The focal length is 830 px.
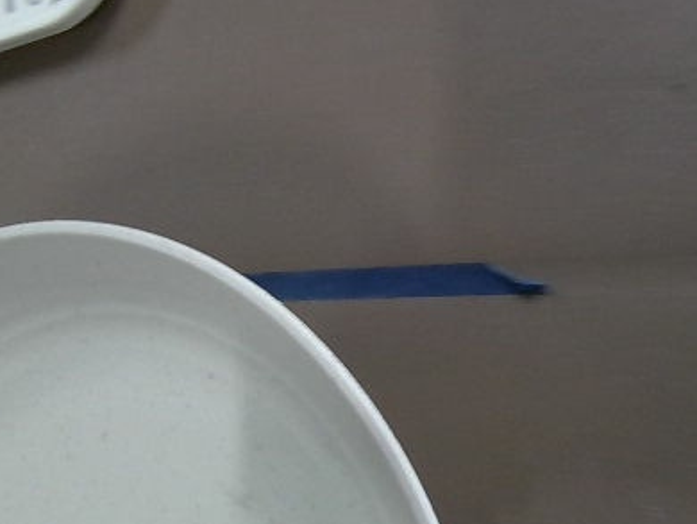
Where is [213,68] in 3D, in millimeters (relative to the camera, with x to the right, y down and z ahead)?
(-47, -68, 298)

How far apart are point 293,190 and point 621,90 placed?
10.9 cm

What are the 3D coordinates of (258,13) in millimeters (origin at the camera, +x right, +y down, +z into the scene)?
(-31, -86, 293)

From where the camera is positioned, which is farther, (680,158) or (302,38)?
(302,38)

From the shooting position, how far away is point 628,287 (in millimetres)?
229

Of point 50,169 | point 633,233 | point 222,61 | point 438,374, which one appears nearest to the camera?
point 633,233

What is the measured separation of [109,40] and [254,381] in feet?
0.59

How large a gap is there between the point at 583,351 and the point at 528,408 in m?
0.02

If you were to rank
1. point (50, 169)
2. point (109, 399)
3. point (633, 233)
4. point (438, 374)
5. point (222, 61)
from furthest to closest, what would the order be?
point (50, 169) → point (222, 61) → point (438, 374) → point (633, 233) → point (109, 399)

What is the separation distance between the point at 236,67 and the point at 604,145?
13.1 cm

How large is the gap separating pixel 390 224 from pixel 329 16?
75 mm

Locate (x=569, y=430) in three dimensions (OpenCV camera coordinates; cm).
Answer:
(6.3, 4.8, 23.2)

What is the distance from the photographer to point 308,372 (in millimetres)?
185

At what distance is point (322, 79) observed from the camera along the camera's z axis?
0.28 m

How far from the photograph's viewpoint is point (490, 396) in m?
0.24

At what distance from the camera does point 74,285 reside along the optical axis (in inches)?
8.11

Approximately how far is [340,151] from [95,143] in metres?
0.10

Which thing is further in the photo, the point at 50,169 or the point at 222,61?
the point at 50,169

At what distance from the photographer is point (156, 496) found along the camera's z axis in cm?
20.3

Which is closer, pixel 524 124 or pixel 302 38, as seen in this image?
pixel 524 124

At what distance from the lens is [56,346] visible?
0.21 metres

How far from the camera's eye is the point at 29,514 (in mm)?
220

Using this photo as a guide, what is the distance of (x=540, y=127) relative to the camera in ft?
0.80
